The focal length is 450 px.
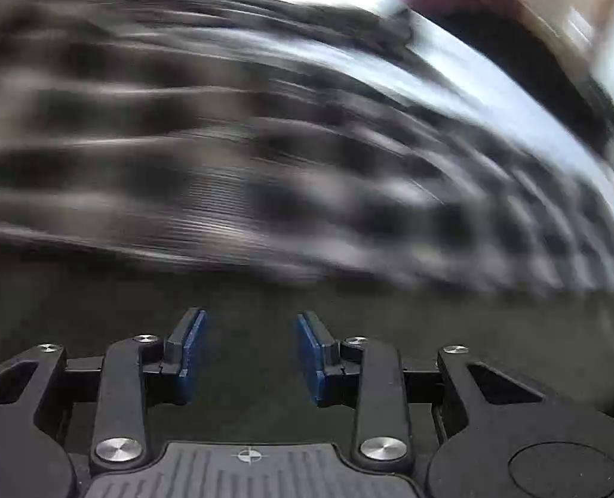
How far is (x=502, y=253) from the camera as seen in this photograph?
301 mm

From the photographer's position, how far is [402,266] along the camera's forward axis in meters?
0.25

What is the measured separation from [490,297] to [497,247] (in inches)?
2.01

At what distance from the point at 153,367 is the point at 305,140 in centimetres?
21.5

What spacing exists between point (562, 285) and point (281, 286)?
0.818 feet

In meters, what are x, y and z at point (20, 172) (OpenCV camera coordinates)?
(-0.131, -0.034, 0.173)

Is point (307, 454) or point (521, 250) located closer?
point (307, 454)

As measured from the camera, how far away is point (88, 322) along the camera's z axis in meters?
0.16

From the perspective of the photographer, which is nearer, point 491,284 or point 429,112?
point 491,284

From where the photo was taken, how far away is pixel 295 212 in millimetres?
236

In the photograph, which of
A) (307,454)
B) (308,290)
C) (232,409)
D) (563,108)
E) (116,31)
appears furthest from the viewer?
(563,108)

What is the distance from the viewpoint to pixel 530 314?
28.1 centimetres

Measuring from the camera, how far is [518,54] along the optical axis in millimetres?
937

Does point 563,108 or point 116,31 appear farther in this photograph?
point 563,108

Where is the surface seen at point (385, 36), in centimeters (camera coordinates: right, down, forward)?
(11.1, -27.9, 54.1)

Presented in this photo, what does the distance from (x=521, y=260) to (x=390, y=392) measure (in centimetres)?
26.9

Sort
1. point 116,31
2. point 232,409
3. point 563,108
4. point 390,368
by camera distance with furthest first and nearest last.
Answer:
point 563,108 > point 116,31 > point 232,409 > point 390,368

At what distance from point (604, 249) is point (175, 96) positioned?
45.1cm

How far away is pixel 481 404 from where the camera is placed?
7.5 cm

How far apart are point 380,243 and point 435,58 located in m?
0.54

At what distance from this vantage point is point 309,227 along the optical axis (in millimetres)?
233

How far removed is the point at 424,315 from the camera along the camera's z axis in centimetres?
23.4

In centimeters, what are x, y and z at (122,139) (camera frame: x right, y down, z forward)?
(-9.6, -5.7, 21.6)
